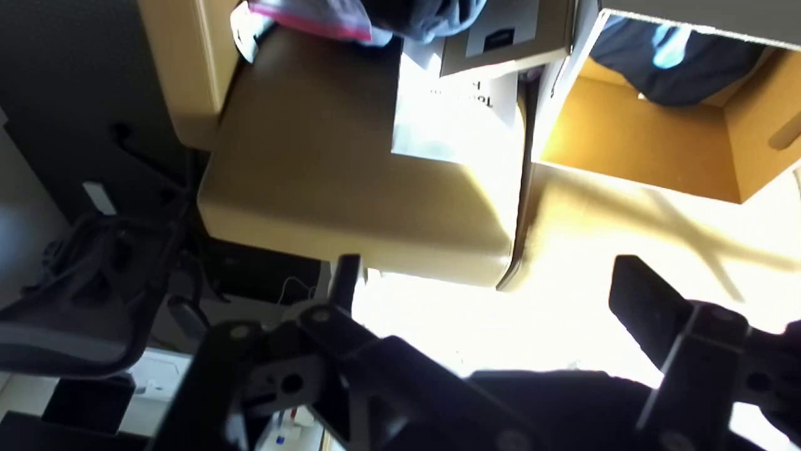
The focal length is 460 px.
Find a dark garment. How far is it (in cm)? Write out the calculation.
Pixel: (421, 19)
Edges: (371, 21), (474, 21)
Apparent size = 474 - 371 = 103 px
Real size ≈ 16.4 cm
Distance from the camera = focal length * real size / apparent size = 460 * 16.4 / 103 = 73.2 cm
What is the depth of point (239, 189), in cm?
81.0
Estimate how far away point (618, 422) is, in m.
0.083
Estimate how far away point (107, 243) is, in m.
1.525
